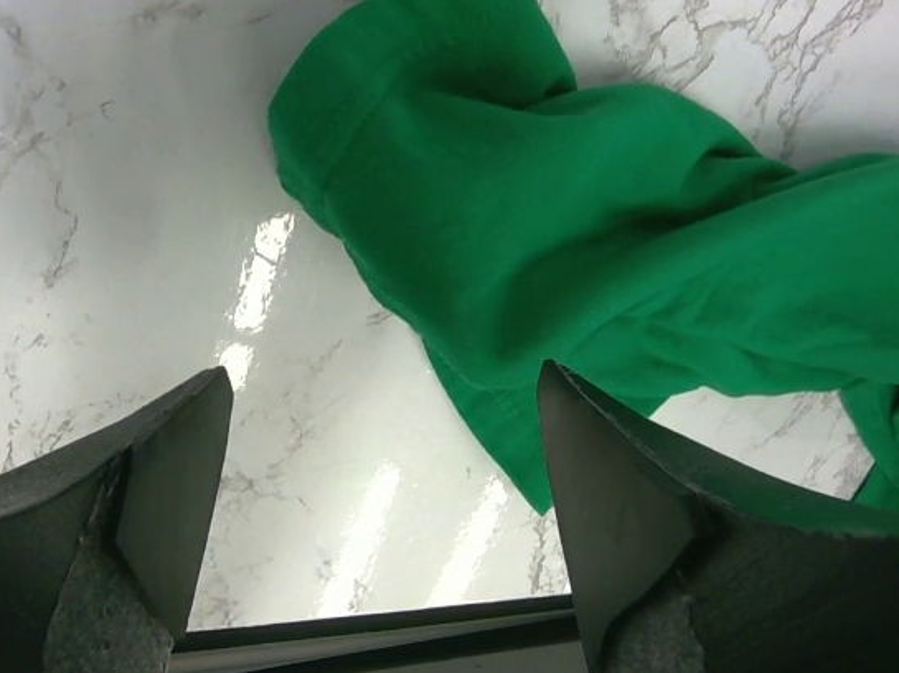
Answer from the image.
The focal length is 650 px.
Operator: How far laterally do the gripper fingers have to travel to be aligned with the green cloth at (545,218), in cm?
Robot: 4.6 cm right.
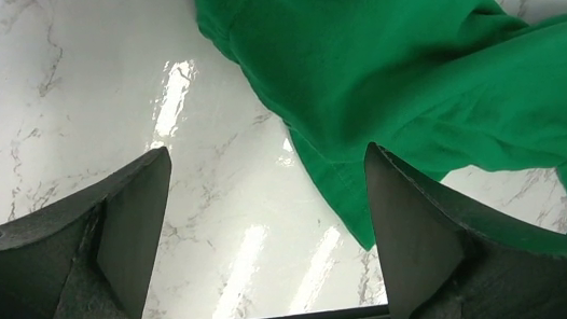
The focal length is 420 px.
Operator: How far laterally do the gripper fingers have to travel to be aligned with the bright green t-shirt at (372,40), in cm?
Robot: 4.5 cm right.
